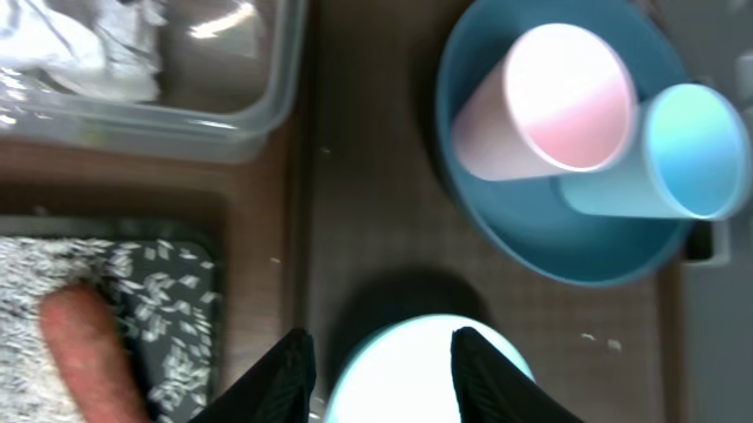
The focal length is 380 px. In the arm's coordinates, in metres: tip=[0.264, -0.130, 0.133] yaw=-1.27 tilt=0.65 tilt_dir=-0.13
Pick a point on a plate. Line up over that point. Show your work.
Plate: pixel (590, 250)
Spot straight below the gripper: (306, 296)
Offset right in the image ≈ 0.192 m
Offset up in the image ≈ 0.031 m
Image right, in the arm's axes = (cos(yaw), sin(yaw)) = (cos(-1.27), sin(-1.27)) = (0.296, -0.955)
Image up, in the arm's axes = (-sin(yaw), cos(yaw)) = (0.955, 0.296)
Move = offset right * image right + offset up * image up = 0.192 * (0.296, -0.955) + 0.031 * (0.955, 0.296) = (0.086, -0.174) m
Goal = tip + move = (0.264, -0.130) + (0.086, -0.174) = (0.350, -0.304) m
Distance to move = sqrt(0.086^2 + (-0.174)^2) = 0.194 m
Already lined up (within 0.02 m)? 0.194 >= 0.02, so no
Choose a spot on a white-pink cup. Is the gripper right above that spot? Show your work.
White-pink cup: pixel (545, 122)
Spot straight below the gripper: (306, 296)
Offset right in the image ≈ 0.142 m
Offset up in the image ≈ 0.111 m
Image right, in the arm's axes = (cos(yaw), sin(yaw)) = (cos(-1.27), sin(-1.27)) = (0.296, -0.955)
Image up, in the arm's axes = (-sin(yaw), cos(yaw)) = (0.955, 0.296)
Move = offset right * image right + offset up * image up = 0.142 * (0.296, -0.955) + 0.111 * (0.955, 0.296) = (0.148, -0.103) m
Goal = tip + move = (0.264, -0.130) + (0.148, -0.103) = (0.412, -0.233) m
Distance to move = sqrt(0.148^2 + (-0.103)^2) = 0.180 m
Lined up (within 0.02 m)? 0.180 >= 0.02, so no
